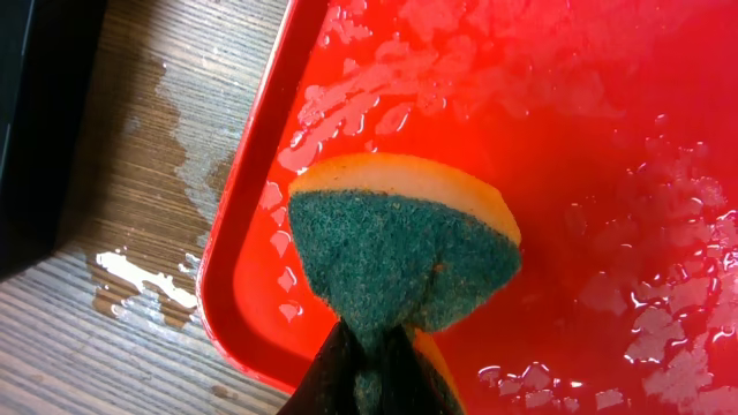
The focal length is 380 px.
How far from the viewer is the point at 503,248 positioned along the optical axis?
0.078 meters

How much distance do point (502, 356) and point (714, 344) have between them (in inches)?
4.12

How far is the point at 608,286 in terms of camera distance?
7.38 inches

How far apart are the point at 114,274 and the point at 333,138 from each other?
0.149m

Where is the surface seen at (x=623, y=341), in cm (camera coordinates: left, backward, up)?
(-13.1, -19.1, -6.9)

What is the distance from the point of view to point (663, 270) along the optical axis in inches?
7.24

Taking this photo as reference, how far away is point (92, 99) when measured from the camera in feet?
0.648

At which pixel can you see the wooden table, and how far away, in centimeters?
(137, 277), 21.1 centimeters

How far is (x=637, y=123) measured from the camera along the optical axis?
0.573 feet

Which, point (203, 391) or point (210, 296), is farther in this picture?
point (203, 391)

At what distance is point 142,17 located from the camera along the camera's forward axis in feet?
0.620

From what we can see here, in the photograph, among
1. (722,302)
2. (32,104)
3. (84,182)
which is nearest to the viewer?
(32,104)

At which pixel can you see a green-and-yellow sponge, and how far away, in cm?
[403,249], 7.1 cm

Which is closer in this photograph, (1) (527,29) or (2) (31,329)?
(1) (527,29)

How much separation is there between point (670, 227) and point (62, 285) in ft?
1.082

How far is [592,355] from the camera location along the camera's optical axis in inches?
7.62

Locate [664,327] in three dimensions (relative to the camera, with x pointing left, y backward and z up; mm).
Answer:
(-150, -188, -61)

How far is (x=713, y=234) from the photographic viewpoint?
179 millimetres

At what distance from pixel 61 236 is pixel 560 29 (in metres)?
0.285
